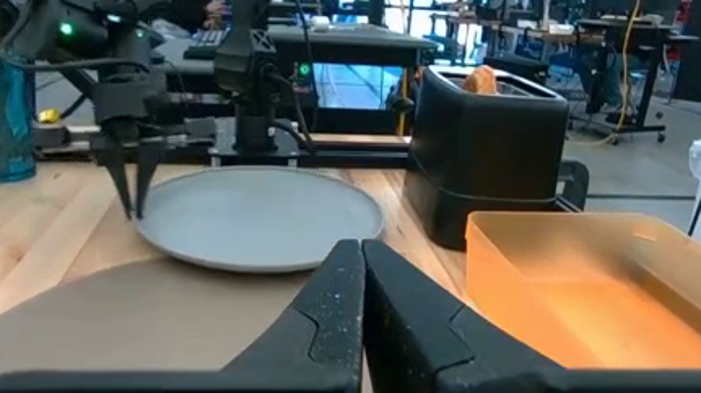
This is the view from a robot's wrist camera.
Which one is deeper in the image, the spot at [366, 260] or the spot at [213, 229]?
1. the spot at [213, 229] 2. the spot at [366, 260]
1

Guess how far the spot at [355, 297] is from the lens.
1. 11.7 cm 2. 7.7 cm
2

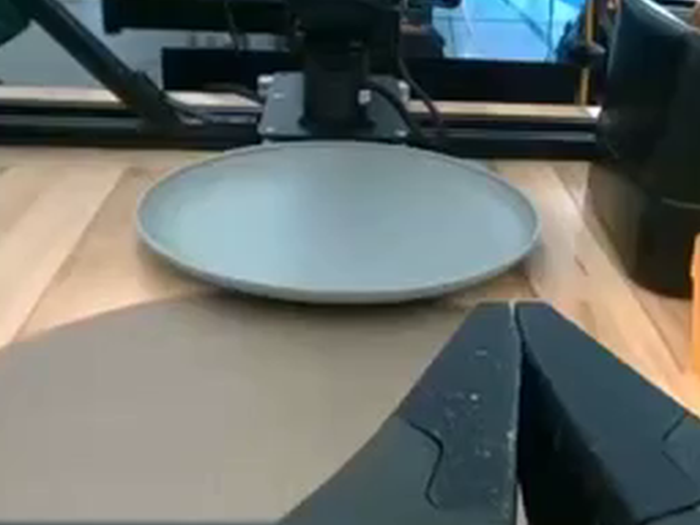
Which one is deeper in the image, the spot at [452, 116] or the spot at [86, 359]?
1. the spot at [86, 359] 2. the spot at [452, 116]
2

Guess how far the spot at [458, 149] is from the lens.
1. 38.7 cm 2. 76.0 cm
2

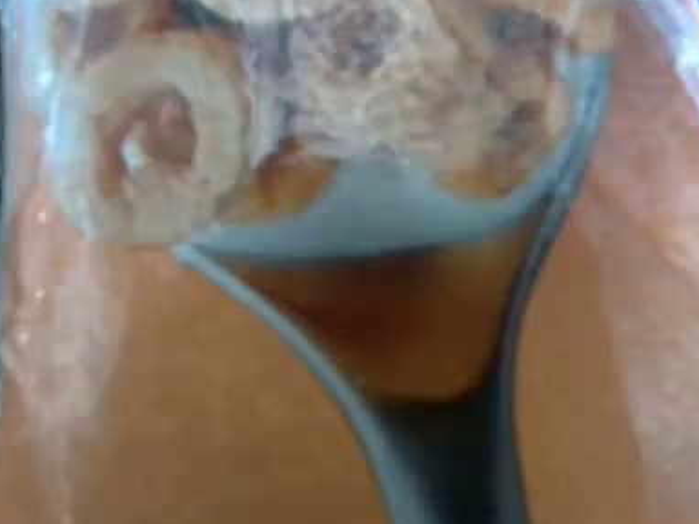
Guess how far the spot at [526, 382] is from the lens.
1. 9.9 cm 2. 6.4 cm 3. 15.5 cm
2

